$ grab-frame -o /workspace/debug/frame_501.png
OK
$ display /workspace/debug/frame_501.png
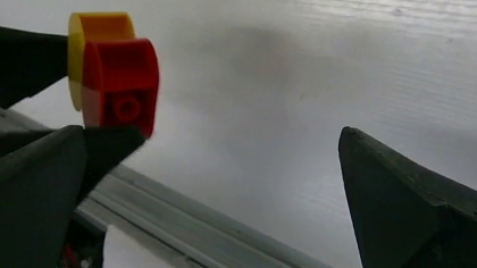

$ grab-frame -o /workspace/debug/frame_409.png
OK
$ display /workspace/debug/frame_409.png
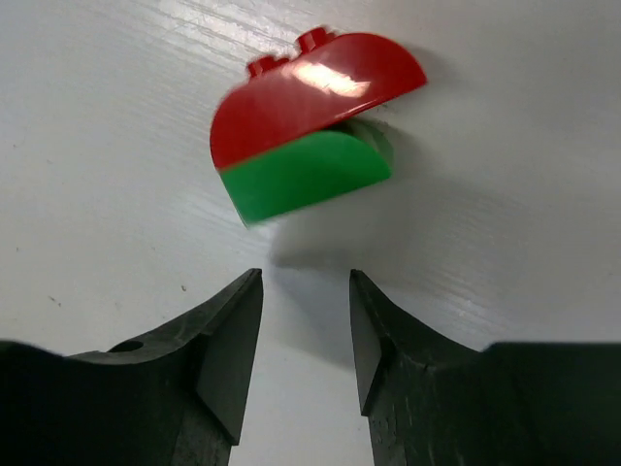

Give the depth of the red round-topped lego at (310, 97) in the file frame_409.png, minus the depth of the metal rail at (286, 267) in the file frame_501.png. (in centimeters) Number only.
-22.1
